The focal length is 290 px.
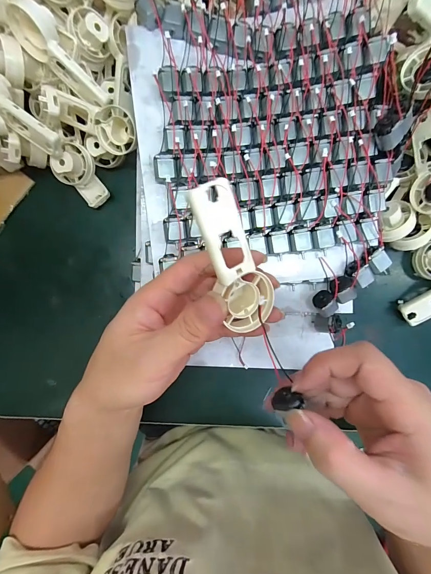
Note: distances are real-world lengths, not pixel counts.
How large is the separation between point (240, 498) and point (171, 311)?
0.21m

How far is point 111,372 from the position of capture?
184 mm

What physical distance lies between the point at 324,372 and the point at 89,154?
0.927 feet

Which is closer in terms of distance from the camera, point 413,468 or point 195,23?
point 413,468

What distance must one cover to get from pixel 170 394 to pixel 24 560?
0.17 meters

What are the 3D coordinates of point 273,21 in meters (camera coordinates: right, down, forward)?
(0.049, -0.228, 0.253)

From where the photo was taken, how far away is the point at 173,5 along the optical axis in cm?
24.9

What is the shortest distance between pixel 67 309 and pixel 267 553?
28.4cm

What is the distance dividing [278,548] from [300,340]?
0.565 feet

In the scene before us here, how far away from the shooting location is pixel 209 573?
0.19 m

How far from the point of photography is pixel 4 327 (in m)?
0.32

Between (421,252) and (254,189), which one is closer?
(254,189)

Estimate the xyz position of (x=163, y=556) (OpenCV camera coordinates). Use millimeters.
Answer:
(-37, 189, 207)

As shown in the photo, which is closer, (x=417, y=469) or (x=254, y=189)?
(x=417, y=469)

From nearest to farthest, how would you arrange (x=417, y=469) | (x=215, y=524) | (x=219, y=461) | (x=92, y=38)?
1. (x=417, y=469)
2. (x=215, y=524)
3. (x=92, y=38)
4. (x=219, y=461)

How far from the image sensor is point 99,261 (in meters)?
0.33

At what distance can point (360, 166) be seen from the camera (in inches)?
10.05

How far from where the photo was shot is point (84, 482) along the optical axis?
0.24 meters

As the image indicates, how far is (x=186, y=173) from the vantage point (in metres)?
0.25

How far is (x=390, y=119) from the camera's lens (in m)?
0.24

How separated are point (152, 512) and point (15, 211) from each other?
33.4cm

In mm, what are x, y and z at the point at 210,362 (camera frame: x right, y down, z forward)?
(-5, 80, 310)

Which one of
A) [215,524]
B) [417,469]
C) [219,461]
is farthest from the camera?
[219,461]
